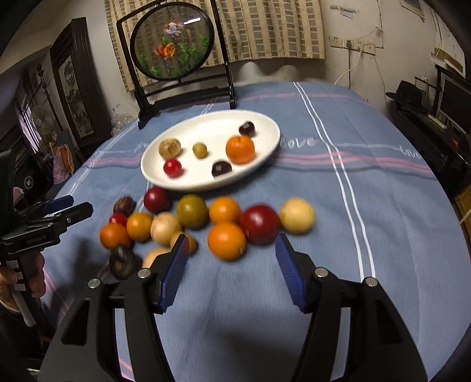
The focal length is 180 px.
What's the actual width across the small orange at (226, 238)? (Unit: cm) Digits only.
3.9

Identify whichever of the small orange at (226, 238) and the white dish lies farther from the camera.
white dish

